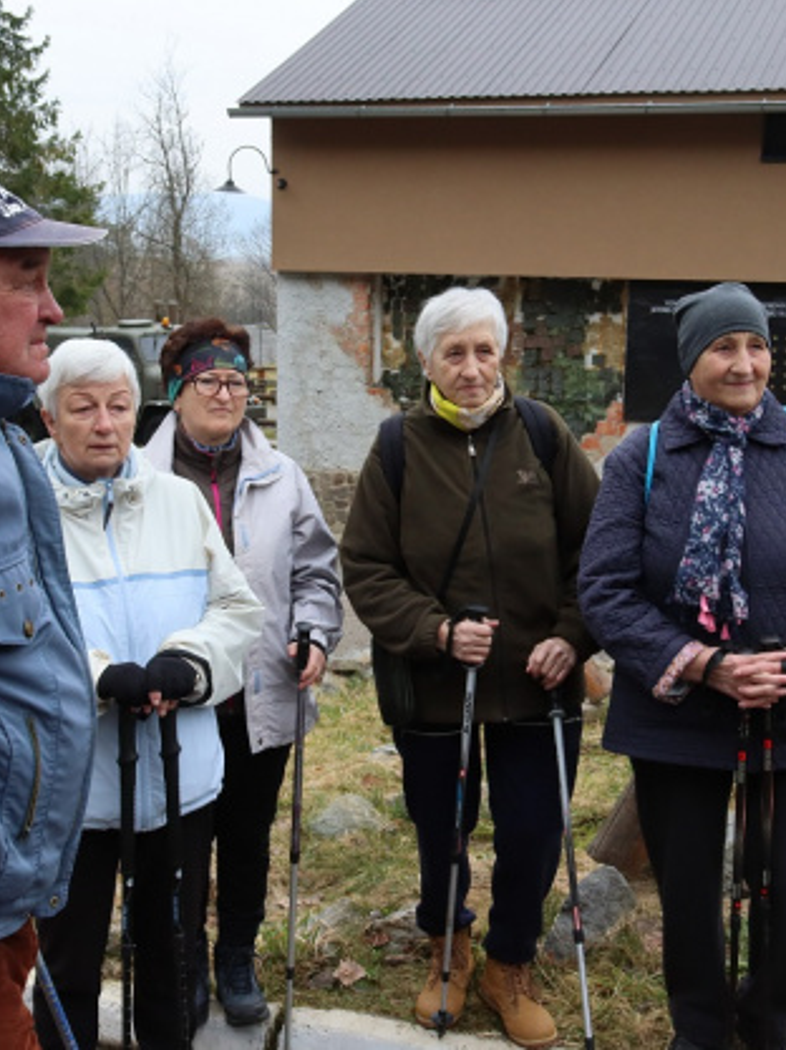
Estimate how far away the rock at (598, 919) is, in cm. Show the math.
Opposite edges: (619, 871), (561, 963)
Real size: about 32.7 cm
Size in pixels = sqrt((619 - 561)^2 + (963 - 871)^2) = 109 px
Focal length: about 1350 px
Distance = focal length * real size / size in pixels = 1350 * 32.7 / 109 = 405.0 cm
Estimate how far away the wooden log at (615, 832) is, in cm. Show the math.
Opposite edges: (627, 785), (645, 879)
Real size: about 31.5 cm
Size in pixels = sqrt((645 - 627)^2 + (879 - 785)^2) = 96 px
Distance = focal length * real size / size in pixels = 1350 * 31.5 / 96 = 443.0 cm
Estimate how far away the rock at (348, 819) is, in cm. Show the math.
Opposite edges: (307, 831), (389, 819)
Real size: about 32.5 cm
Size in pixels = sqrt((389 - 307)^2 + (831 - 819)^2) = 83 px
Distance = focal length * real size / size in pixels = 1350 * 32.5 / 83 = 528.6 cm
